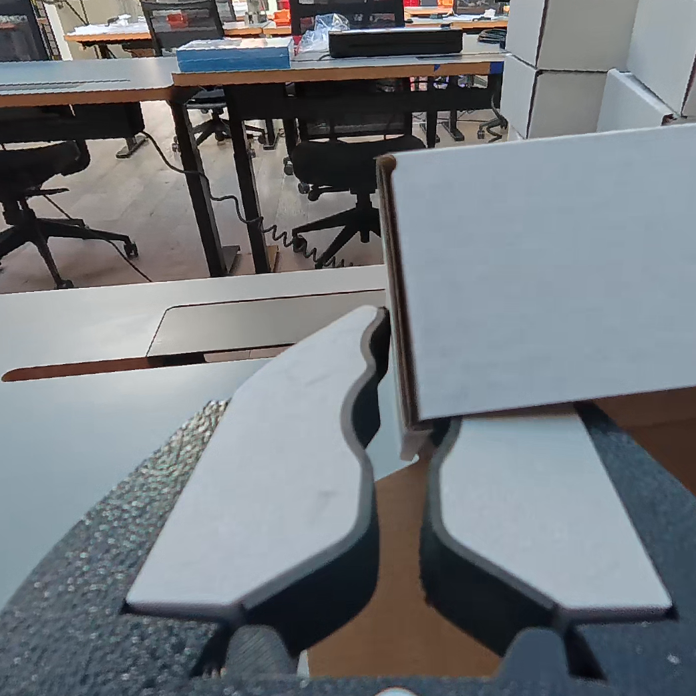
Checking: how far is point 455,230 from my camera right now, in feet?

Its depth is about 0.3 feet.

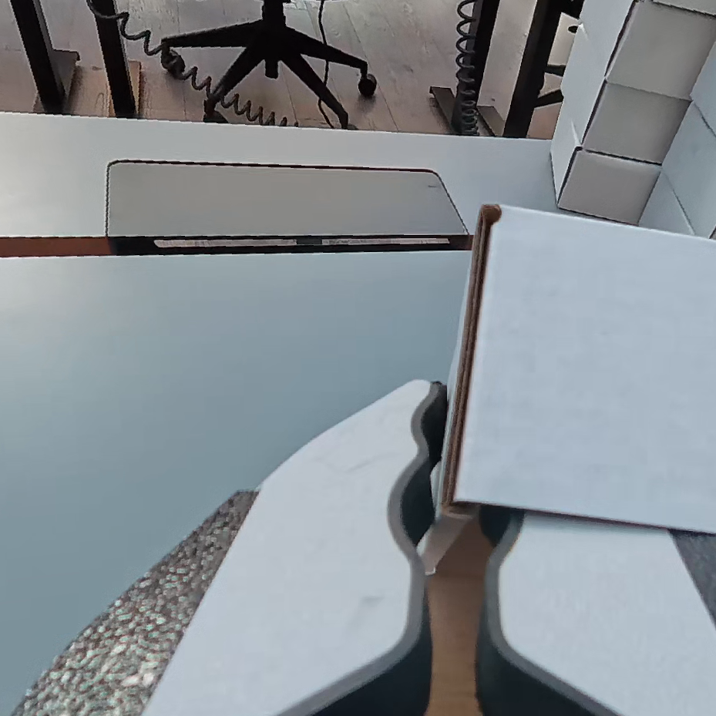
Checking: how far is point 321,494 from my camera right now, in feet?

Its depth is about 0.3 feet.

